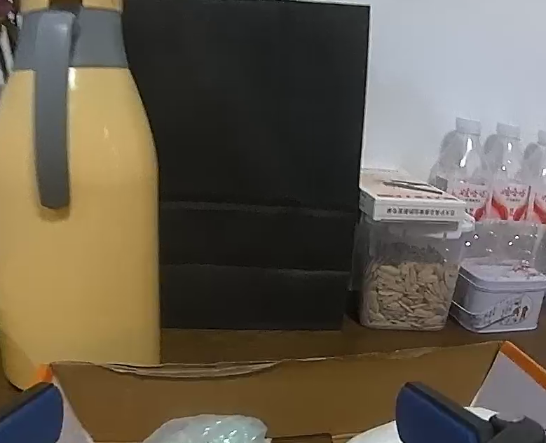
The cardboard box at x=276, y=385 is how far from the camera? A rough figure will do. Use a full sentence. The scene depth at the cardboard box at x=276, y=385 is 33 cm.
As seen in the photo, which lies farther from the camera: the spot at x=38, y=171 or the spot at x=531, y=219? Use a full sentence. Comparing how far the spot at x=38, y=171 and the spot at x=531, y=219 are from the camera, the farther is the spot at x=531, y=219.
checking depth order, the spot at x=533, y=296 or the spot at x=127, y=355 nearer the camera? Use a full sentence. Between the spot at x=533, y=296 and the spot at x=127, y=355, the one that comes first in depth is the spot at x=127, y=355.
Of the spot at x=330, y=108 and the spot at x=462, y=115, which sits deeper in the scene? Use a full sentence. Seen from the camera, of the spot at x=330, y=108 and the spot at x=462, y=115 the further one is the spot at x=462, y=115.
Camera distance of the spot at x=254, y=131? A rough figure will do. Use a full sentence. The scene depth at the spot at x=254, y=131 is 49 cm.
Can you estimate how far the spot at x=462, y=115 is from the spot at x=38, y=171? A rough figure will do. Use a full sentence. The 3D distance between the spot at x=38, y=171 and the spot at x=462, y=115 comes to 52 cm.
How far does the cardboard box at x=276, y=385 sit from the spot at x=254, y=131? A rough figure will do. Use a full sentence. Taking depth into account, the spot at x=254, y=131 and the cardboard box at x=276, y=385 are 25 cm apart.
